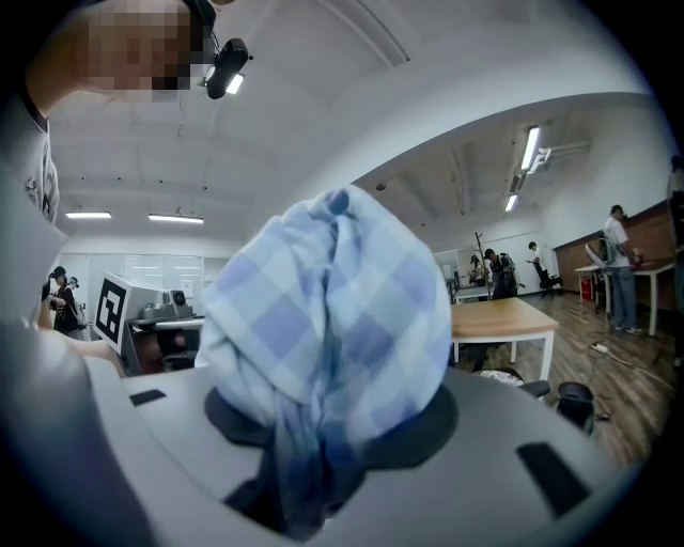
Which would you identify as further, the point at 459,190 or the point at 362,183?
the point at 459,190

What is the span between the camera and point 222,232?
3.972 meters

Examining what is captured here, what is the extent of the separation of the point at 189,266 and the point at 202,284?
23.23 inches

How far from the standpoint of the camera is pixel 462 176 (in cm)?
292.3

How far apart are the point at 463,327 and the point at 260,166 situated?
12.917 ft

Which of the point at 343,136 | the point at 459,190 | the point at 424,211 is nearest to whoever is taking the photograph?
the point at 343,136

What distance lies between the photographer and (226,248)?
4060 millimetres

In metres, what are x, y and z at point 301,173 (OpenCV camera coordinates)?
(-0.517, -1.499, 2.207)

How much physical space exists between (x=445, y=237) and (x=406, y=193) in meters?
2.647

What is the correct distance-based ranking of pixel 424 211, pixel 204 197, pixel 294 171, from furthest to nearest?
pixel 424 211
pixel 204 197
pixel 294 171

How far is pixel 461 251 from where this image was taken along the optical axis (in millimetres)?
5043

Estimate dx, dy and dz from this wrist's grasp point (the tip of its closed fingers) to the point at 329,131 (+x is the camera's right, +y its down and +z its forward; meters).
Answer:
(-0.076, -1.925, 1.648)

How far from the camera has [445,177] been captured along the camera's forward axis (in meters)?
3.241

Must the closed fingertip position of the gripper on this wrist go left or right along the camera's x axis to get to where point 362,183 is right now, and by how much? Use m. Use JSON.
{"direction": "right", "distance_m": 0.280}

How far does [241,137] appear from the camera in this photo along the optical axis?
1.984 meters

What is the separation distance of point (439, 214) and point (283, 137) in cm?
554.6

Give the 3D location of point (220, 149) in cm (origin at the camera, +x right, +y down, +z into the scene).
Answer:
(-204.2, -218.5, 207.5)

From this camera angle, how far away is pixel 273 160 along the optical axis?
8.814 feet

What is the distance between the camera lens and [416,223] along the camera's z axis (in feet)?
19.188

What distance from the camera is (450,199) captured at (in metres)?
4.171

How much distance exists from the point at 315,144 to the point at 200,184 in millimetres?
2848

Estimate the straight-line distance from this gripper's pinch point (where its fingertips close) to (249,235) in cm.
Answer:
454.7

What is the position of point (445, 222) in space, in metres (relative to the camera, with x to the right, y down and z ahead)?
(4.104, -1.860, 5.265)

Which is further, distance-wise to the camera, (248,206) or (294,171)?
(248,206)

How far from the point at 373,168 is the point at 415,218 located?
509.4 centimetres

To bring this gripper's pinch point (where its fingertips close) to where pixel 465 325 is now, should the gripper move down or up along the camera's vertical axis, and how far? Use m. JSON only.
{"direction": "down", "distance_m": 0.317}

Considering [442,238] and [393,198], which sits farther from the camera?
[442,238]
